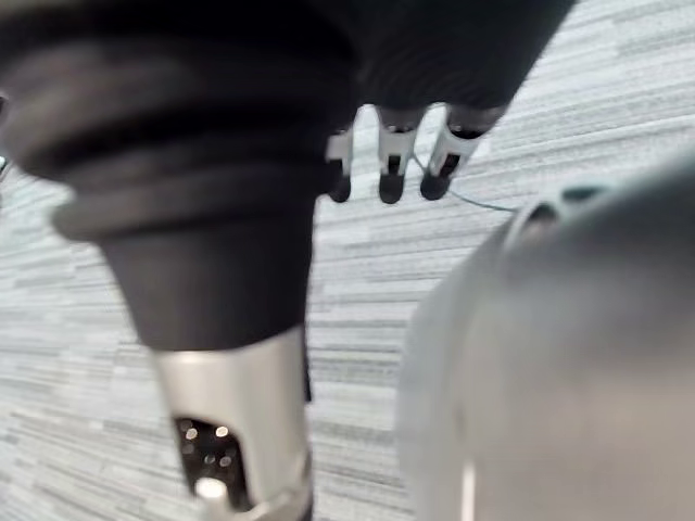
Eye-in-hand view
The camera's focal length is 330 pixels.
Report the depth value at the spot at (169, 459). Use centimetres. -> about 84.5 cm
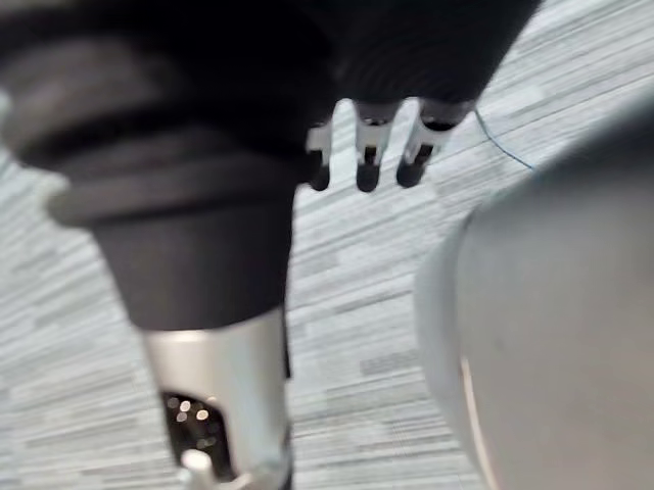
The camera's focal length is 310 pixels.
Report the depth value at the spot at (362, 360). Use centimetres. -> about 62.8 cm
